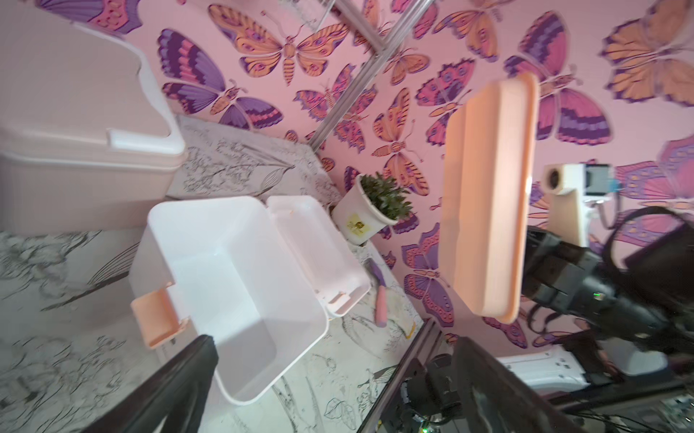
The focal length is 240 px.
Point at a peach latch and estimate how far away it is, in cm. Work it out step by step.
Position in the image: (155, 318)
Opposite edges: (149, 293), (171, 339)
Size in the image = √((171 − 149)² + (339 − 293)²) = 51 px
Physical size ≈ 4.6 cm
Distance = focal length × physical size / size in the image = 240 × 4.6 / 51 = 21.6 cm
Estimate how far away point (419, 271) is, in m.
0.79
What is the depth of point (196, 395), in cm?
8.4
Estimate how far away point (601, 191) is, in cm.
25.5
